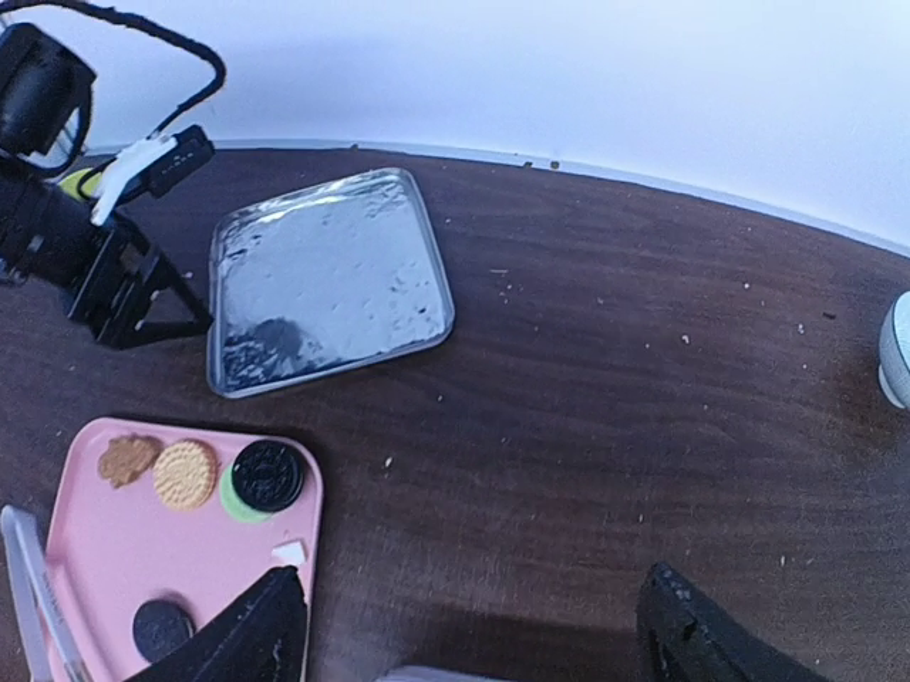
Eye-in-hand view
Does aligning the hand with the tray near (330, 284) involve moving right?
no
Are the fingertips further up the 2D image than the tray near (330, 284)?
No.
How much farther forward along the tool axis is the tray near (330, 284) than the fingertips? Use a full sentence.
Looking down the gripper's axis, the fingertips are behind the tray near (330, 284) by 11.2 in.
